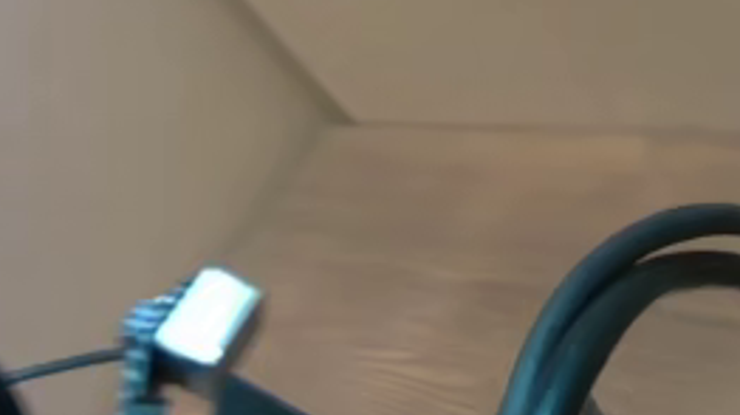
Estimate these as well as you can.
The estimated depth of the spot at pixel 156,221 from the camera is 1084mm.
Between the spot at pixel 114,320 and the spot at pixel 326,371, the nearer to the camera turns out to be the spot at pixel 326,371.
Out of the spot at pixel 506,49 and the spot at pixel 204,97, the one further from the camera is the spot at pixel 204,97.
